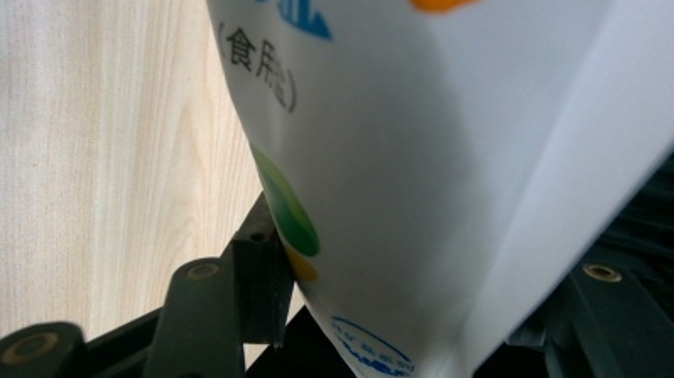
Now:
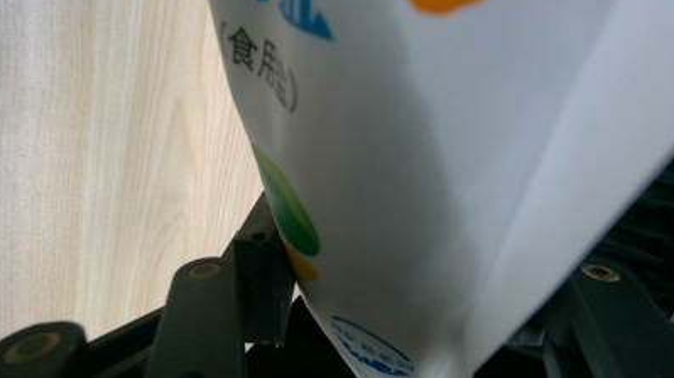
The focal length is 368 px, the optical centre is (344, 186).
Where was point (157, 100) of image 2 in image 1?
[164, 107]
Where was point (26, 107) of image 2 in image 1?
[36, 117]
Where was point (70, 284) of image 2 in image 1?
[83, 291]
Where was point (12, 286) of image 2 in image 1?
[28, 294]
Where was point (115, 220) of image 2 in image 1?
[126, 227]
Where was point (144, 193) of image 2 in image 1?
[154, 199]
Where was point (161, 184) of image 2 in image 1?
[170, 190]
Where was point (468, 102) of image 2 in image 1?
[477, 93]
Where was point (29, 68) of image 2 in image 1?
[39, 79]
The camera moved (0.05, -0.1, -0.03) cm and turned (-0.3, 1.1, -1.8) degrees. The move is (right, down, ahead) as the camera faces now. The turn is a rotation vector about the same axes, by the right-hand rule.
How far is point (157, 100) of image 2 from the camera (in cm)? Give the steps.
In image 1: (164, 107)
Lens distortion: small
With the camera's turn undone = (164, 107) rotated by (0.3, -1.1, 1.8) degrees = (158, 98)
Disparity in y = 98 − 100 = -2 px, too small to triangulate
Depth by eye ≈ 19.3 cm
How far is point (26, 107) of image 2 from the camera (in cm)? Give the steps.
In image 1: (36, 117)
Lens distortion: small
With the camera's turn undone = (36, 117) rotated by (0.3, -1.1, 1.8) degrees = (26, 104)
Disparity in y = 104 − 107 = -3 px, too small to triangulate
Depth by eye ≈ 13.7 cm
